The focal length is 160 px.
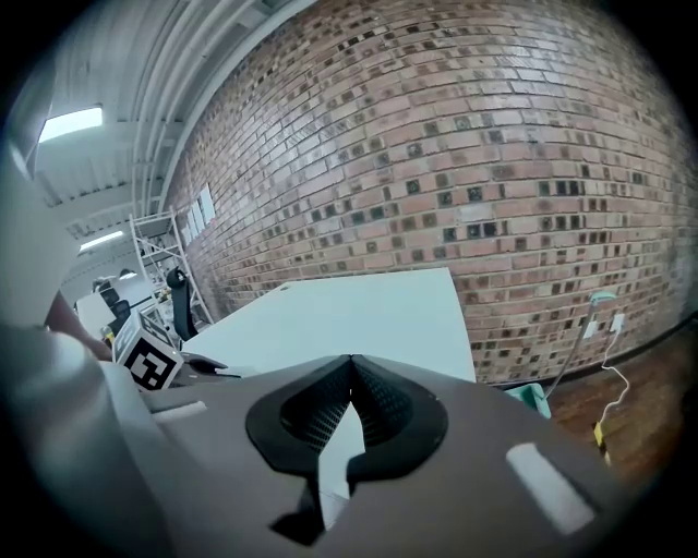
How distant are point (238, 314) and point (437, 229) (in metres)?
0.818

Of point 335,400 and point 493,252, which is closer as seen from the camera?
point 335,400

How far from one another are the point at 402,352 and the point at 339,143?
0.698m

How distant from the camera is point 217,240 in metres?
1.130

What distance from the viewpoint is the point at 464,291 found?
0.536 meters

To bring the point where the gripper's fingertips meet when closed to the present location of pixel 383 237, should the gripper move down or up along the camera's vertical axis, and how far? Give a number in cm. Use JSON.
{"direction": "up", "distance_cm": 19.8}

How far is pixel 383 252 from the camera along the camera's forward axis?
618 millimetres

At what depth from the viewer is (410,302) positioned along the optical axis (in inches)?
14.92

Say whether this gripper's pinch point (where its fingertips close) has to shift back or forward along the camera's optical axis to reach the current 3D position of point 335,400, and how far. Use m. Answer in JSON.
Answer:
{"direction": "back", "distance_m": 0.021}

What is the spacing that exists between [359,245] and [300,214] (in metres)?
0.317

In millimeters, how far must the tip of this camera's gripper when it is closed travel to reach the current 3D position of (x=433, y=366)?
169

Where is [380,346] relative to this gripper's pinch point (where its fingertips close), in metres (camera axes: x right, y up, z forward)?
(0.057, -0.069, 0.163)

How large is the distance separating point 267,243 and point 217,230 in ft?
2.161

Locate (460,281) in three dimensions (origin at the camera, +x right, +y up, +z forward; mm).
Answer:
(396, -22, 531)

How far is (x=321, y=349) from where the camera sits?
0.299 meters

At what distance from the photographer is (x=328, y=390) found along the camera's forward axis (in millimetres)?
79

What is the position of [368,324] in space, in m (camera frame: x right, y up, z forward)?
(0.036, -0.104, 0.341)

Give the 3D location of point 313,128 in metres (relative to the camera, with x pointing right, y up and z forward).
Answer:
(-0.155, 0.610, 0.533)

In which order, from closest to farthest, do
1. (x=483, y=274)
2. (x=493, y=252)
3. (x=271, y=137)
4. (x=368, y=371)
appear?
(x=368, y=371)
(x=493, y=252)
(x=483, y=274)
(x=271, y=137)

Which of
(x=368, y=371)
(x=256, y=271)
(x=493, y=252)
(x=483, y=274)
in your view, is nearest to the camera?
(x=368, y=371)

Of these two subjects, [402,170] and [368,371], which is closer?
[368,371]

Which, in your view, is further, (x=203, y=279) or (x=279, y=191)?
(x=203, y=279)

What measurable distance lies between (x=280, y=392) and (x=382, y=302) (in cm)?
37.7

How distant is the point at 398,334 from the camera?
0.285 m

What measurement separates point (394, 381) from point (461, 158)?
62.0 centimetres

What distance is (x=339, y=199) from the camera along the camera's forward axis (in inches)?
24.09

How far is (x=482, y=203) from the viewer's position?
16.30 inches
